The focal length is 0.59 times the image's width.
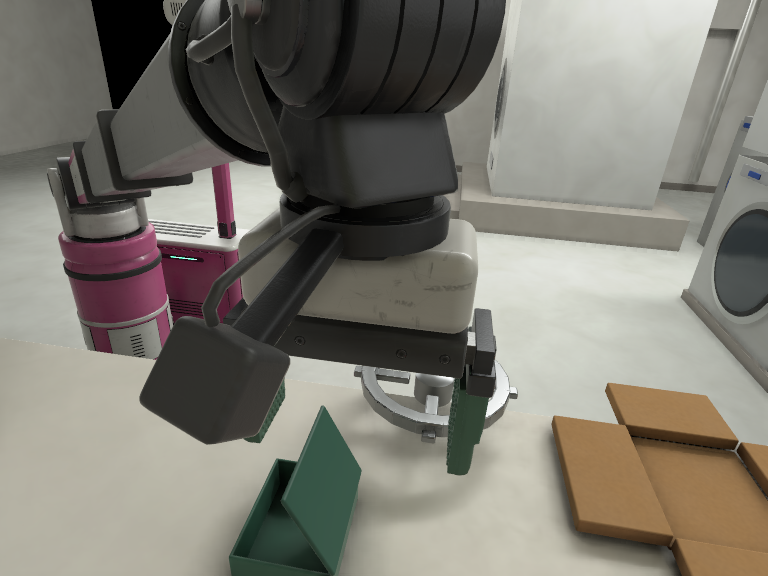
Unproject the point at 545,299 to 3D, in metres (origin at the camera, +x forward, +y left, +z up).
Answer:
(2.736, -0.952, -0.068)

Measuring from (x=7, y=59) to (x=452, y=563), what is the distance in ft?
23.483

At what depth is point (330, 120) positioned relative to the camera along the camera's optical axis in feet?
0.500

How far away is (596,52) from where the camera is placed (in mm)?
3276

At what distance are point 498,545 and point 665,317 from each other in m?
2.652

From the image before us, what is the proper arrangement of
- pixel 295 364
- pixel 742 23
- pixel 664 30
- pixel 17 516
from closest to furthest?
pixel 17 516 → pixel 295 364 → pixel 664 30 → pixel 742 23

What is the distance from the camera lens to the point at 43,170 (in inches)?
191.29

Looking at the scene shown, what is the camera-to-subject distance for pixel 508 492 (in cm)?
45.8

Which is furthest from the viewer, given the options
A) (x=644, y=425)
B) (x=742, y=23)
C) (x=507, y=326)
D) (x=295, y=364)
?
(x=742, y=23)

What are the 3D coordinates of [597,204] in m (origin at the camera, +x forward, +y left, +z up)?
(3.720, -1.710, 0.669)

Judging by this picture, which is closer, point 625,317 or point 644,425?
point 644,425

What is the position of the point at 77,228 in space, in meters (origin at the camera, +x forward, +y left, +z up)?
(1.132, 0.747, 0.145)

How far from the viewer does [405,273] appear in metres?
0.174

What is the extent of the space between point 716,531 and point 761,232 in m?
2.348

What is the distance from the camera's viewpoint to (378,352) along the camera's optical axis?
0.192 meters

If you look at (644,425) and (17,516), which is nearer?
(17,516)

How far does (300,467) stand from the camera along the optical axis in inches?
13.42

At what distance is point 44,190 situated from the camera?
13.836 feet

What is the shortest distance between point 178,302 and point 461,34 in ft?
5.003

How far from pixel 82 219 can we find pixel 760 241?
272.0 centimetres

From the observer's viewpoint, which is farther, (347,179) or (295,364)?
(295,364)

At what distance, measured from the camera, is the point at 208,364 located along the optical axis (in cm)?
10.6

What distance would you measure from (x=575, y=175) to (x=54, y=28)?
653.0 cm
